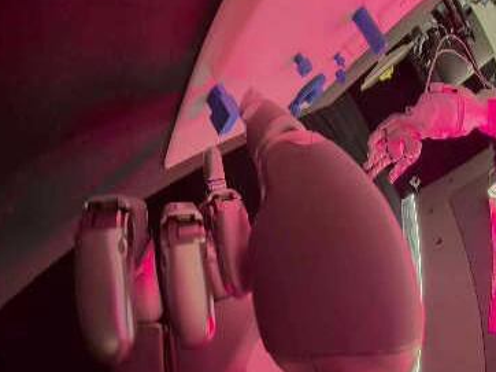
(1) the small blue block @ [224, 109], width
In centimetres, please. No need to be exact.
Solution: Looks like 2 cm.
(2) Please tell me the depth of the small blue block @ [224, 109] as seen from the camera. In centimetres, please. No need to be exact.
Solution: About 12 cm.
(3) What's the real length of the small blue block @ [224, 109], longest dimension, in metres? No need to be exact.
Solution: Estimated 0.03 m.
